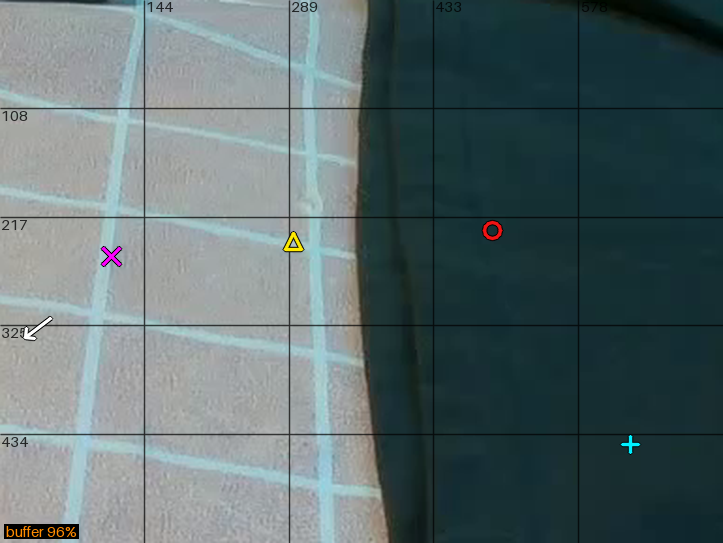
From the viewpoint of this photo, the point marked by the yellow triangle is 15.5 in away.
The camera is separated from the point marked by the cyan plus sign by 14.4 in.
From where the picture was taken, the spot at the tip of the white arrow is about 13.5 in away.
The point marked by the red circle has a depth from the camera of 16.4 in.
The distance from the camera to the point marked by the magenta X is 14.6 in.
